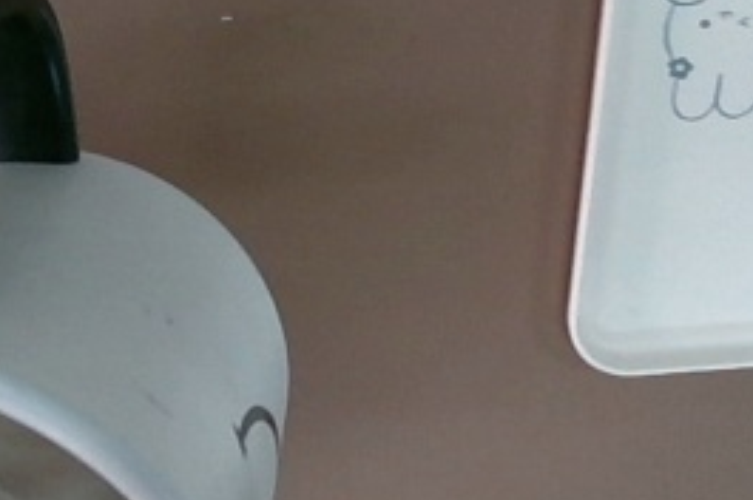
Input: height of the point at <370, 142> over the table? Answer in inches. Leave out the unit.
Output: 0.0
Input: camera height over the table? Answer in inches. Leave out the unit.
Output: 16.2
